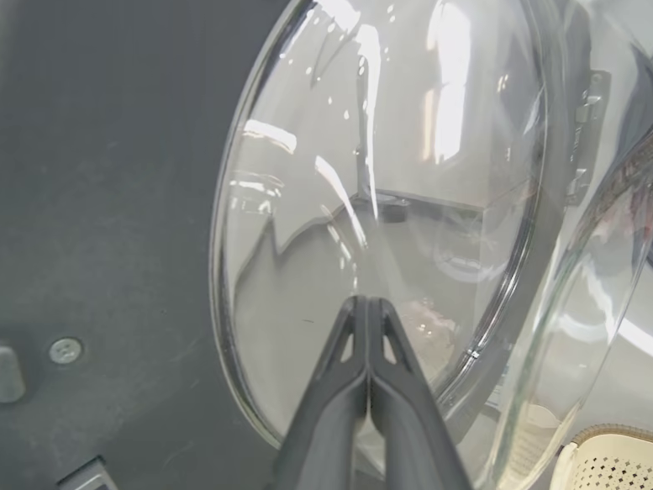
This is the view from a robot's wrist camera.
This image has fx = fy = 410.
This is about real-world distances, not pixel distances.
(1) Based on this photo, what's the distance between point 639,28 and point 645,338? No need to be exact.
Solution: 0.34 m.
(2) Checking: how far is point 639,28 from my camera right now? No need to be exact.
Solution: 0.35 m.
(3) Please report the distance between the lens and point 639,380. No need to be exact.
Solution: 0.46 m.
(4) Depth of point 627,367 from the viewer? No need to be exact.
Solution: 0.46 m.
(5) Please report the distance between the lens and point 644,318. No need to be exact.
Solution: 0.43 m.
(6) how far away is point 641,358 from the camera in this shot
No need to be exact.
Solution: 0.45 m.
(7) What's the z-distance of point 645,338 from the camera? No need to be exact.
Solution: 0.44 m.
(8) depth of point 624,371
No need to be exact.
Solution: 0.47 m.
